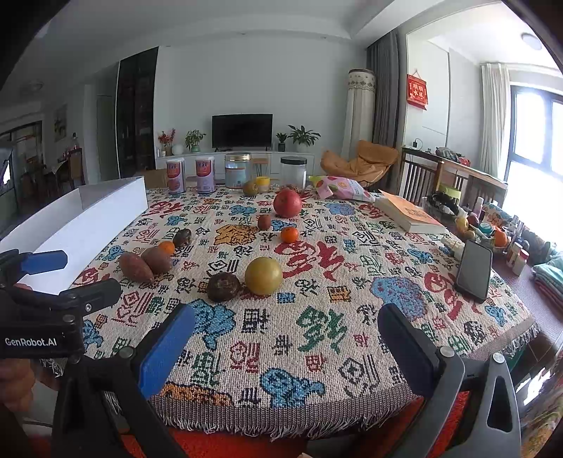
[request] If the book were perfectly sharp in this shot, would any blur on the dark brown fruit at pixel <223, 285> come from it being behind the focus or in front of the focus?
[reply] in front of the focus
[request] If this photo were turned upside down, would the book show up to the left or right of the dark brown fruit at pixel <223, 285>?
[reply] left
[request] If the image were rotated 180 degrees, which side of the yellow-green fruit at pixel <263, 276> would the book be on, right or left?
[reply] left
